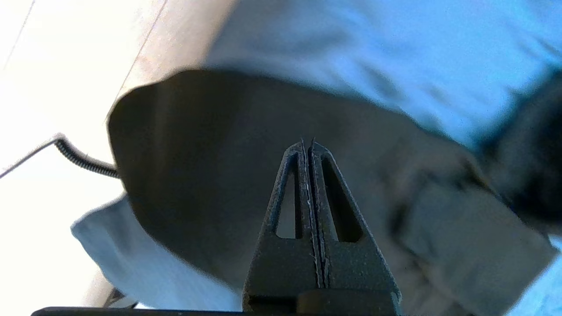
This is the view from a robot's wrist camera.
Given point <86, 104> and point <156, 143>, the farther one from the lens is point <86, 104>.
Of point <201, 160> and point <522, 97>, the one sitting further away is point <522, 97>.
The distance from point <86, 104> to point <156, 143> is 539 mm.
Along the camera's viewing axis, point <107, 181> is 780 mm out.
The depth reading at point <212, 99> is 266 mm.
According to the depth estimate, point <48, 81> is 651 mm from the camera.
